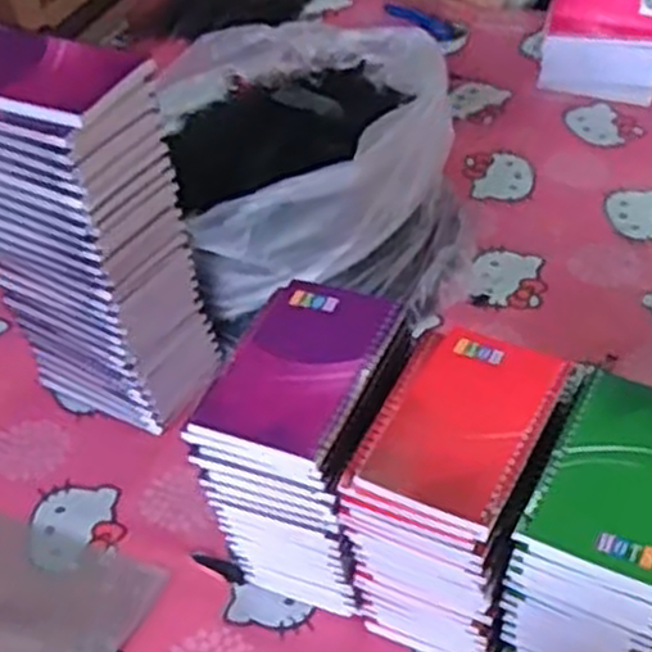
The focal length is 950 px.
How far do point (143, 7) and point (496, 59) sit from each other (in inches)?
19.45

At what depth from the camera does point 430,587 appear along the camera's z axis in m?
0.56

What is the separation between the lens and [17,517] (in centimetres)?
76.7

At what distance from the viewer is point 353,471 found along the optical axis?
20.64 inches

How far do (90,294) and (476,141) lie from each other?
53.5cm

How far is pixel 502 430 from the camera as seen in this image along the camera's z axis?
0.54m

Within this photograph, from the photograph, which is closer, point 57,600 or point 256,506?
point 256,506

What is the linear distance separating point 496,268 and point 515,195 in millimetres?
128

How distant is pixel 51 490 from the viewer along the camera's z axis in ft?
2.58

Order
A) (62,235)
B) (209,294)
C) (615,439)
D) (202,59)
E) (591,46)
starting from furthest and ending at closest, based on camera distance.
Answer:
(591,46) → (202,59) → (209,294) → (62,235) → (615,439)

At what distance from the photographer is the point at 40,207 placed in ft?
2.22

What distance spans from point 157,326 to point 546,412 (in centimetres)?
34.9

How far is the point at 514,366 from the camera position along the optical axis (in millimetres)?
570

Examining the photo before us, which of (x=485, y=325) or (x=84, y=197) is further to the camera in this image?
(x=485, y=325)

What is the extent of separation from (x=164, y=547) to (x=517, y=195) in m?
0.52

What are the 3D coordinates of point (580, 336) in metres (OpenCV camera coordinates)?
(0.230, 0.010, 0.835)

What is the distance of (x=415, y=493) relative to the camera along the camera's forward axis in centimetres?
51.0

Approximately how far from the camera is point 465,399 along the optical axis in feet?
1.82

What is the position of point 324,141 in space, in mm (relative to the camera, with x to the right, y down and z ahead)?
(1, -157, 841)

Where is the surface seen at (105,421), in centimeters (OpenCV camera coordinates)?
(-18.5, 8.3, 83.2)

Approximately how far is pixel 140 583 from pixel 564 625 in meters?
0.32

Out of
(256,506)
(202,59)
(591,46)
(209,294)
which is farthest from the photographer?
(591,46)

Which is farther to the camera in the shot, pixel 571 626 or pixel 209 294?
pixel 209 294
